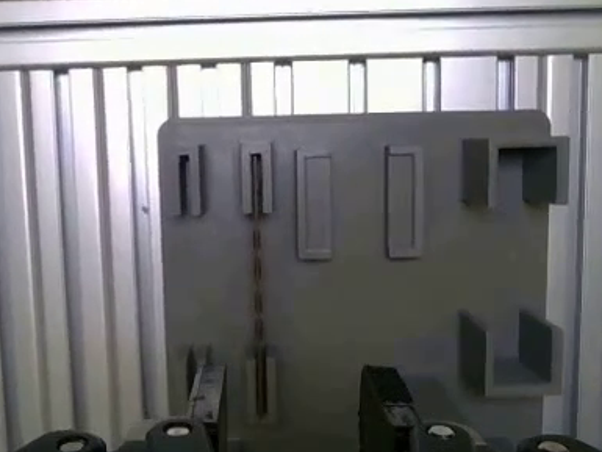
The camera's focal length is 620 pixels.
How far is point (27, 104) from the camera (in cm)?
33.4
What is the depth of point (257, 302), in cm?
33.3
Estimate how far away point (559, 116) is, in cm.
32.8
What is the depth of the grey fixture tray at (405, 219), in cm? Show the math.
True size ≈ 20.4 cm
Edges: (166, 312), (542, 301)
Apparent size = sqrt((542 - 166)^2 + (312 - 301)^2) = 376 px
Depth = focal length * true size / apparent size = 620 * 20.4 / 376 = 33.6 cm
